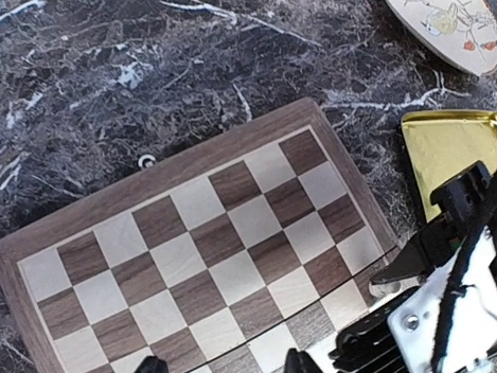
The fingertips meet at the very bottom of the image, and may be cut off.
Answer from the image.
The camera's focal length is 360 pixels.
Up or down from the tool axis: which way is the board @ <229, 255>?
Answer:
down
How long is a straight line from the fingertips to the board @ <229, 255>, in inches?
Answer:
6.2 in
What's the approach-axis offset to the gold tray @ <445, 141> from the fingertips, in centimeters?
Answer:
25.1 cm
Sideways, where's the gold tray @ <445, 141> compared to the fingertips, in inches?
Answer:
right by 9.1 in
